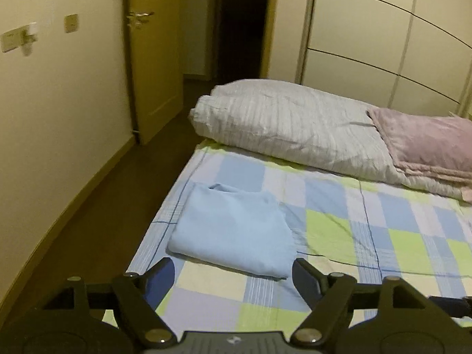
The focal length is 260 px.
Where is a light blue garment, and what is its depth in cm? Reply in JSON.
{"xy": [235, 228], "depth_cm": 59.8}
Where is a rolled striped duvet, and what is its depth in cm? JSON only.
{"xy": [290, 125], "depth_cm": 87.5}
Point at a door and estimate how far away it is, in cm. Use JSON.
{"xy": [153, 57], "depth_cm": 166.4}
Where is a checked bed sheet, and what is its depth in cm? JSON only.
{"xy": [393, 228], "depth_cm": 70.9}
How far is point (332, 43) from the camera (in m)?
1.820
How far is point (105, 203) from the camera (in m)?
1.401
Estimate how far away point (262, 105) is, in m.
0.919
